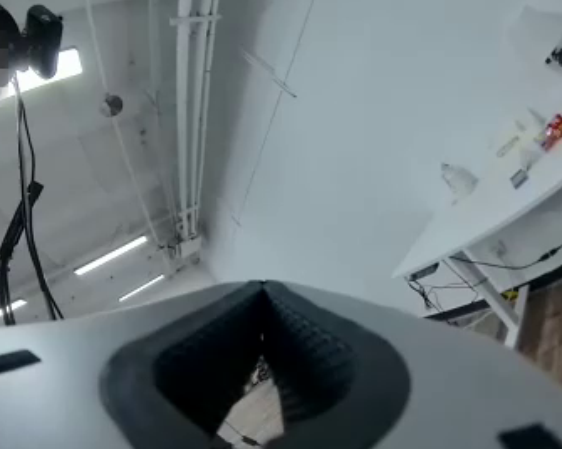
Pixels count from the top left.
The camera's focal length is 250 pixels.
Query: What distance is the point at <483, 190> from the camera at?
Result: The image puts the point at <483, 190> at a depth of 112 centimetres.
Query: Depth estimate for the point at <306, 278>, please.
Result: In this image, the depth of the point at <306, 278> is roughly 328 centimetres.
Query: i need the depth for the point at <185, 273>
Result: Measured from the camera, the point at <185, 273> is 674 centimetres away.
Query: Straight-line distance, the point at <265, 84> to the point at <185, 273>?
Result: The actual distance between the point at <265, 84> and the point at <185, 273> is close to 604 centimetres.
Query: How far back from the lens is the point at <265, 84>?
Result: The point at <265, 84> sits 185 centimetres from the camera.
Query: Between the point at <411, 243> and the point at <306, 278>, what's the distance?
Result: The Euclidean distance from the point at <411, 243> to the point at <306, 278> measures 172 centimetres.
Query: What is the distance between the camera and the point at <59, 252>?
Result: From the viewpoint of this photo, the point at <59, 252> is 367 centimetres away.
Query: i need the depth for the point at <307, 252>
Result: Relative to the camera, the point at <307, 252> sits at a depth of 289 centimetres.
